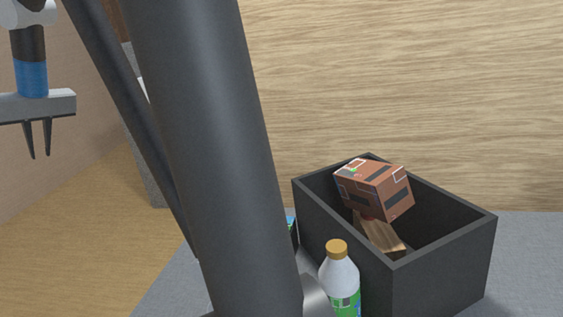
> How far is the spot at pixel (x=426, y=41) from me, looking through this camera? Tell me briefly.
Roughly 838 mm from the viewpoint.
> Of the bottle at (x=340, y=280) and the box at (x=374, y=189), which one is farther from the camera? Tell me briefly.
I'd go with the box.
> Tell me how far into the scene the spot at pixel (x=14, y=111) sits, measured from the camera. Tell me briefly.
It's 484 mm away.
